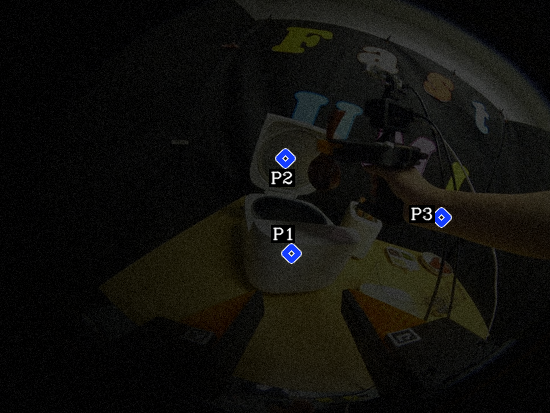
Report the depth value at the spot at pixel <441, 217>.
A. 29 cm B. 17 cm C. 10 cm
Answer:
B. 17 cm
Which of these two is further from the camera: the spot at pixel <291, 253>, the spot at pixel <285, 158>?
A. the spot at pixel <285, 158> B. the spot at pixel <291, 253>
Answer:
A. the spot at pixel <285, 158>
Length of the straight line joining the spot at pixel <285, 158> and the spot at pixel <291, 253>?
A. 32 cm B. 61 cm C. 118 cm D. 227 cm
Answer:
A. 32 cm
